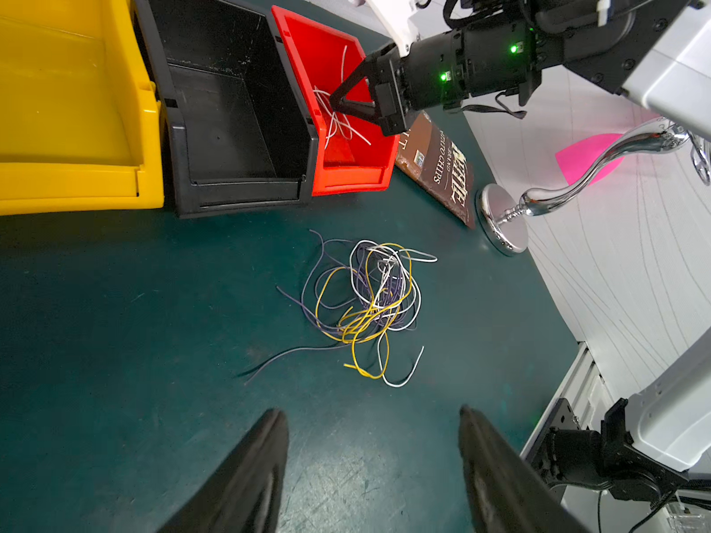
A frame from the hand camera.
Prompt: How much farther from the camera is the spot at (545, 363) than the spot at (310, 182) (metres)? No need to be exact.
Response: 0.23

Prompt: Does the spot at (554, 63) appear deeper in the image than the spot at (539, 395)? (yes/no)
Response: no

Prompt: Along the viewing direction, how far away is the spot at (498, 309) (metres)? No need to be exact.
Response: 0.49

